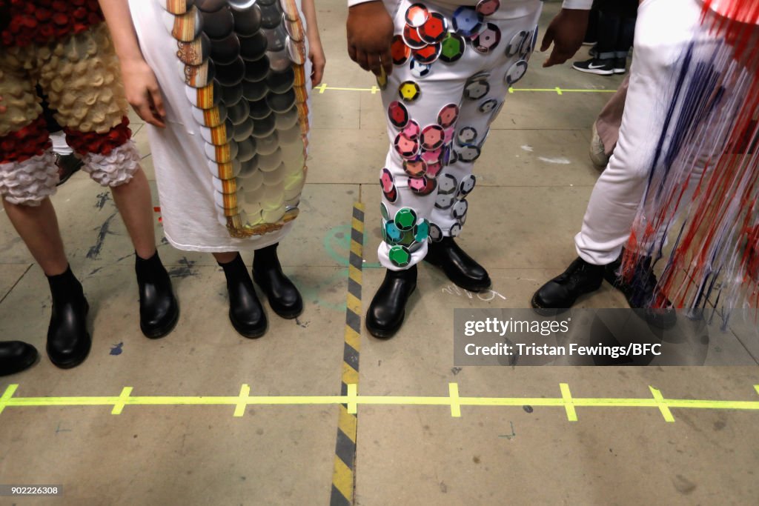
Operator: How far from the surface at x=192, y=70 is the black leather boot seen at x=67, y=321? Round it.
Robot: 3 feet
Operator: How far from the surface at x=153, y=92 is the surface at x=514, y=290? Round it.
Robot: 4 feet
Operator: What is the distance between the camera and the black leather boot seen at x=67, y=321? Round it.
Robot: 5 feet
Operator: What's the depth to the surface at x=514, y=290? Round it.
Robot: 6 feet
Operator: Less than 3 feet from the camera: is that where the surface at x=394, y=295 is? Answer yes or no.
Robot: no
Operator: distance from camera to the surface at x=153, y=92? Round it.
Robot: 4 feet
